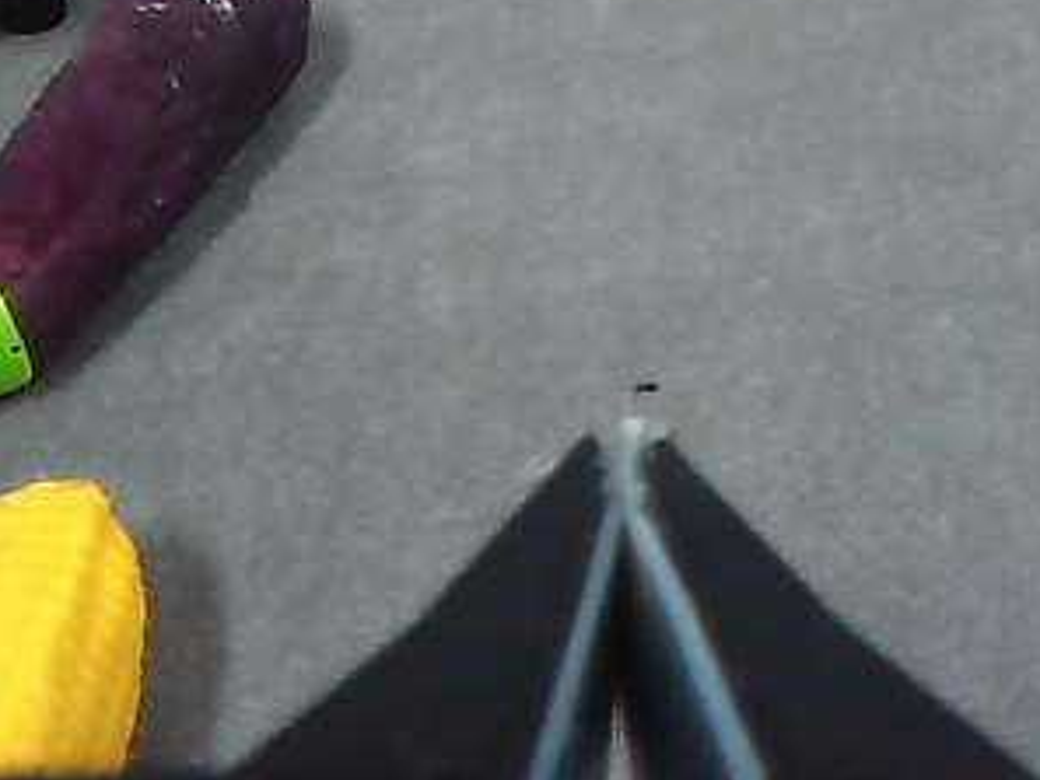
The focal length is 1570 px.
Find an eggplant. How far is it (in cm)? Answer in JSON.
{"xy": [194, 50], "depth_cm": 35.7}
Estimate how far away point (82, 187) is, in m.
0.32
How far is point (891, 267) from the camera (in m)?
0.35
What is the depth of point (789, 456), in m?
0.30
